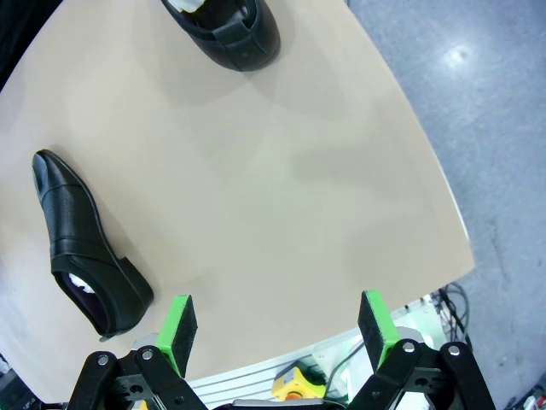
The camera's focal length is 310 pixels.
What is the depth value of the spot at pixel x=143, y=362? Looks like 0.086 m.
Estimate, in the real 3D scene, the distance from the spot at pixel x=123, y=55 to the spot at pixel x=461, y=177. 1.230 m or so.
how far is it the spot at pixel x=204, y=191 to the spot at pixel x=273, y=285 Just about 0.137 m.
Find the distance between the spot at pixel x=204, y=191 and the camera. That's 0.343 m.
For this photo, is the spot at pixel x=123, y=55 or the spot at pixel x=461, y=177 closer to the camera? The nearer one is the spot at pixel x=123, y=55.
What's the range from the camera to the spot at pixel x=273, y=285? The spot at pixel x=273, y=285 sits about 0.366 m away.
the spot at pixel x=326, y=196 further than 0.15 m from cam Yes
